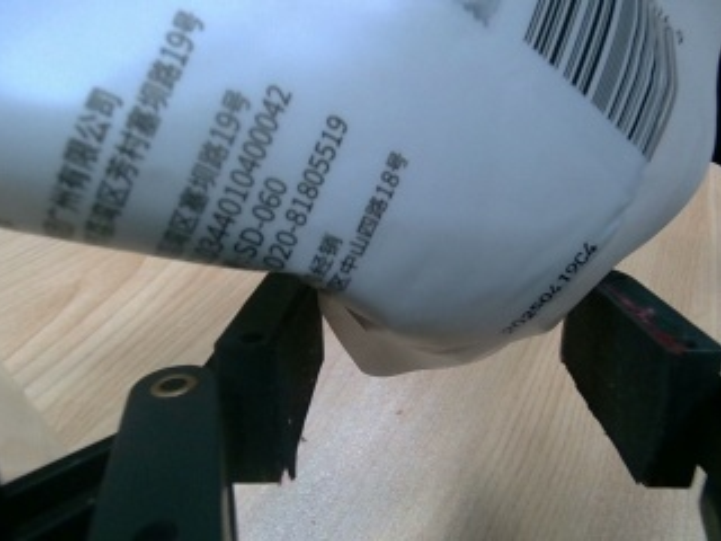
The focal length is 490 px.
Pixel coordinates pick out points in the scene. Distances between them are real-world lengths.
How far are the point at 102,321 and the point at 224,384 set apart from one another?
0.171 metres

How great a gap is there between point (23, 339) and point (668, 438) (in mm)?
230

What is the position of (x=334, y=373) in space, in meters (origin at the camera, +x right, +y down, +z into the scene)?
(-0.009, 0.037, 0.180)

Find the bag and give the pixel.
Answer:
[314,145]

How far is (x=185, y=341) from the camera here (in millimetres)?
201

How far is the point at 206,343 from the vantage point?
19.9 cm

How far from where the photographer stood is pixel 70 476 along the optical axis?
0.064 meters

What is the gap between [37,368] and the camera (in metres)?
0.195

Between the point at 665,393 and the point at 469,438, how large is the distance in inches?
3.76

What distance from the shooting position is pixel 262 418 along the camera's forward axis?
0.237 feet

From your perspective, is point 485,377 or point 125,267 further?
point 125,267

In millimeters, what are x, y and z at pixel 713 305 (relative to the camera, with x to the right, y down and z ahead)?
(148, 15, 193)

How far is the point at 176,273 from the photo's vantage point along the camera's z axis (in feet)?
0.786

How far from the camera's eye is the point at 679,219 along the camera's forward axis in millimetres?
247

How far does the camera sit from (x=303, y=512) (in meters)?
0.139

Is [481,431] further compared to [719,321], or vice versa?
[719,321]

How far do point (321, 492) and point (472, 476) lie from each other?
0.147 ft

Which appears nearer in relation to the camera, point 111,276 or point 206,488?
point 206,488
